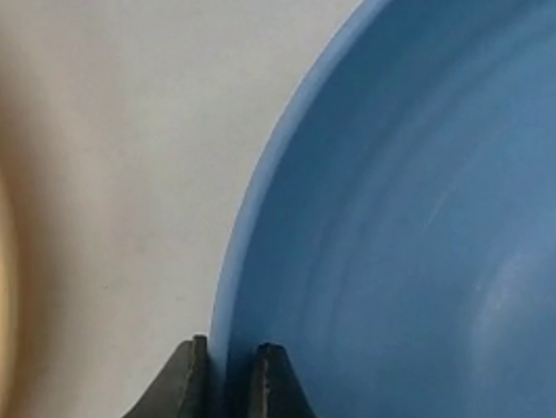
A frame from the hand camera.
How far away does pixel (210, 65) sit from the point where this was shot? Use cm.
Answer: 20.2 cm
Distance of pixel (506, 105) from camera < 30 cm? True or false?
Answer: true
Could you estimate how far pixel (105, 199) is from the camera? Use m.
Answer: 0.211 m
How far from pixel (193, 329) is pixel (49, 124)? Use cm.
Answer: 6.7 cm
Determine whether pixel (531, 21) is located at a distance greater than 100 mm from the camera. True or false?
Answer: true
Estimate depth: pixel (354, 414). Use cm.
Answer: 16.0 cm
